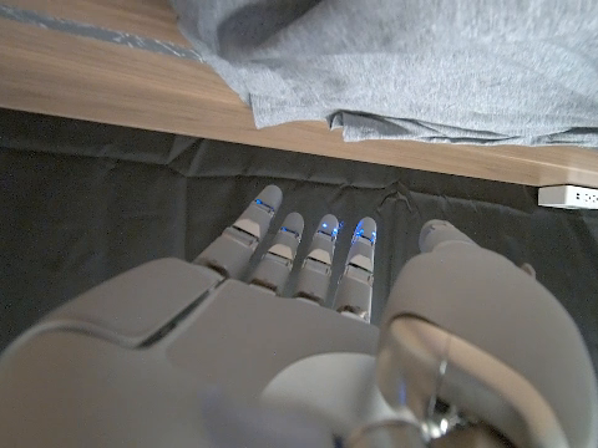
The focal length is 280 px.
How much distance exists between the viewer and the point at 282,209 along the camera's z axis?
1.627ft

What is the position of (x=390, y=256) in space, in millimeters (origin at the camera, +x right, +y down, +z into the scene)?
(188, 62, 541)

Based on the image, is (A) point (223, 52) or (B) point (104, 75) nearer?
(A) point (223, 52)

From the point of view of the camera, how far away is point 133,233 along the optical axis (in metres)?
0.454

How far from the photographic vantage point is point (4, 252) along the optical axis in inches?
16.70

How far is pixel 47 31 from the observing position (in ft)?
0.750

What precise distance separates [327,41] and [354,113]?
0.182 meters

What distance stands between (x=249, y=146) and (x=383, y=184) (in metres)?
0.260

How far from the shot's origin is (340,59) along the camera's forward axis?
19.3 centimetres

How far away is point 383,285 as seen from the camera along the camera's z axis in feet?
1.763

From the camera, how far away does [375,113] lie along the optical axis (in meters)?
0.275

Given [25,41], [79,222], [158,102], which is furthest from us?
[79,222]

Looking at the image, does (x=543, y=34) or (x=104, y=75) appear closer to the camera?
(x=543, y=34)

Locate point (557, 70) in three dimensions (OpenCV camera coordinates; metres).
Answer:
(0.158, -0.087, 0.153)

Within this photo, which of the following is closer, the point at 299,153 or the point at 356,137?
the point at 356,137

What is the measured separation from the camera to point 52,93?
1.151 ft

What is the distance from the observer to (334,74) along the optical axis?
21.2 cm

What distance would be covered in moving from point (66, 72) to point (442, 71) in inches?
13.28

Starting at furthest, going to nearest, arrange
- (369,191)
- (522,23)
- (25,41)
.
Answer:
(369,191), (25,41), (522,23)

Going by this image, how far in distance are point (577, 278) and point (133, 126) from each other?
106.2 centimetres

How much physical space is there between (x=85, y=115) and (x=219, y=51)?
354 millimetres

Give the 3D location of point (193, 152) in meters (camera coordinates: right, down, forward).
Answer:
(-0.165, -0.106, 0.470)

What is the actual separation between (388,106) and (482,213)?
493 millimetres
